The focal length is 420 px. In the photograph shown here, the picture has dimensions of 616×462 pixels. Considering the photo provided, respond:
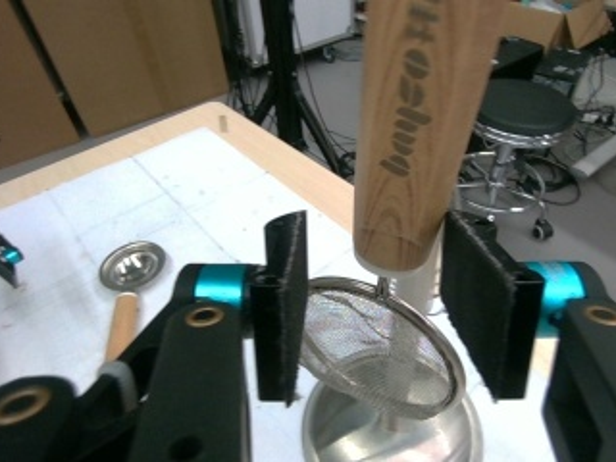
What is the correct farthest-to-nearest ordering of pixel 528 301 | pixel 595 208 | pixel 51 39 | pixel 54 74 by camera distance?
pixel 54 74, pixel 51 39, pixel 595 208, pixel 528 301

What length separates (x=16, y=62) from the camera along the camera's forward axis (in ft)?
5.614

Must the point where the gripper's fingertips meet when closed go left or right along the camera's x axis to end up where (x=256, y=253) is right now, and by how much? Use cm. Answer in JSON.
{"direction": "left", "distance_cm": 7.6}

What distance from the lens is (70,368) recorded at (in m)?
0.418

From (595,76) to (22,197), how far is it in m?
2.548

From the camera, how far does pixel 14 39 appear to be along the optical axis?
65.80 inches

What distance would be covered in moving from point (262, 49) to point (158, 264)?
1991 mm

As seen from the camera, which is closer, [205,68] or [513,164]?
[513,164]

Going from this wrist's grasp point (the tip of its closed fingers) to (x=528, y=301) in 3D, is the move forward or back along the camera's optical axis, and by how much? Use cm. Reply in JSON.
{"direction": "back", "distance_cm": 4.2}

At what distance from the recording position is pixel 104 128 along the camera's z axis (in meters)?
2.032

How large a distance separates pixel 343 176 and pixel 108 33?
1190 mm

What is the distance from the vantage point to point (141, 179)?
2.105ft

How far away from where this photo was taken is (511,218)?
1.452 meters

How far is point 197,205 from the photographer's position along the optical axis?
23.13 inches

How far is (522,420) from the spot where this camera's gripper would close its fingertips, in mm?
318

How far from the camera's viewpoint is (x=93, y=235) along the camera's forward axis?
1.835ft

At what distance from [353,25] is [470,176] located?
1.612 metres

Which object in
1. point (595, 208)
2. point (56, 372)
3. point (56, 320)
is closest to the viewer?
point (56, 372)

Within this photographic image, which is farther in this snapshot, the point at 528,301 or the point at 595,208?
the point at 595,208

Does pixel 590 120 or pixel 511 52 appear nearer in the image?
pixel 511 52

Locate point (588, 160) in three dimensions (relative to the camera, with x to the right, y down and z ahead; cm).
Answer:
(107.5, -27.0, 153.3)

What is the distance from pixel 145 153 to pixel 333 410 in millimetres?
526

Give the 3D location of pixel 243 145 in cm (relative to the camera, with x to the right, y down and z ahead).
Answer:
(-10.9, -14.6, 72.3)

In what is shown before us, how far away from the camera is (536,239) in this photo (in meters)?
1.372

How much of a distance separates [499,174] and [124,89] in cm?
168.9

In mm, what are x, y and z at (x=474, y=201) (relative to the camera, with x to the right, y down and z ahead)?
(586, -105, 1436)

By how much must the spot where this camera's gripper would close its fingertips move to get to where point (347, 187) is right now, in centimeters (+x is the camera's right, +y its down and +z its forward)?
(4.3, -7.0, 50.4)
